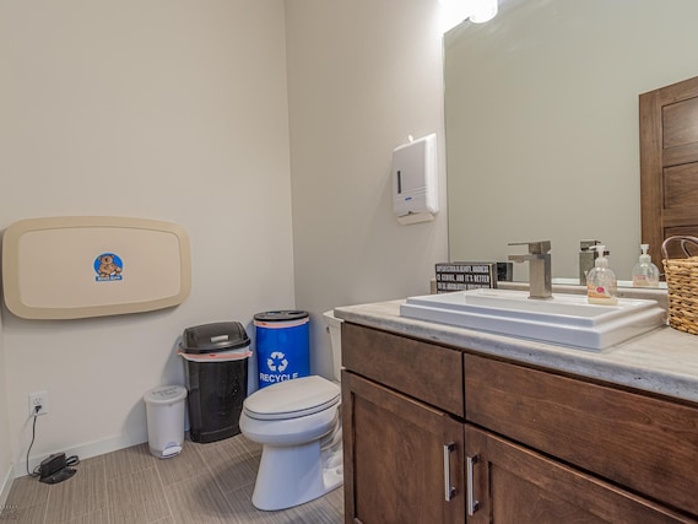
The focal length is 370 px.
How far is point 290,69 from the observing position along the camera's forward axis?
258 centimetres

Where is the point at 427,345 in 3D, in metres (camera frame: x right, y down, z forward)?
(0.19, 0.21, 0.93)

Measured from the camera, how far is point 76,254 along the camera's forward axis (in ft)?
6.10

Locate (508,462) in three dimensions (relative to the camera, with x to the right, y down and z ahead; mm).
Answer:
(318, 401, 757)

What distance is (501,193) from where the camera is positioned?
57.1 inches

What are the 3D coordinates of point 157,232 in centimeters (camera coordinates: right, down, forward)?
(-109, -17, 208)

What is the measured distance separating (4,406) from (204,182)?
150 cm

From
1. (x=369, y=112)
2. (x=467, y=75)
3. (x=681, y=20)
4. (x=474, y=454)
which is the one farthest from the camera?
(x=369, y=112)

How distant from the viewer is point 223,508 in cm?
154

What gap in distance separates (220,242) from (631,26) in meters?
2.13

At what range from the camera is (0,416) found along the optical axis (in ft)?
5.29

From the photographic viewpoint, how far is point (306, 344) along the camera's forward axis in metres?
2.37

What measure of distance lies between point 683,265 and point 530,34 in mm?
962

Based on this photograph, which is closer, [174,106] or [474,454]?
[474,454]

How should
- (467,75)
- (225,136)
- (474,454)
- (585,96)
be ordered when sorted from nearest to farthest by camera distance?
(474,454) < (585,96) < (467,75) < (225,136)

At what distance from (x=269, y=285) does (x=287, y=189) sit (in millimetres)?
688

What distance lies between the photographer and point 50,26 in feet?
6.06

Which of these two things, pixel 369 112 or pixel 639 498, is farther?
pixel 369 112

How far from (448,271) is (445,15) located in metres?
1.05

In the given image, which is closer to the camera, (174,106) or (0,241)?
(0,241)

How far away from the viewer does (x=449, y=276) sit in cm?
147

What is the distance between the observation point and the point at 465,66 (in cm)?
151

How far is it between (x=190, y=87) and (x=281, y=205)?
90cm
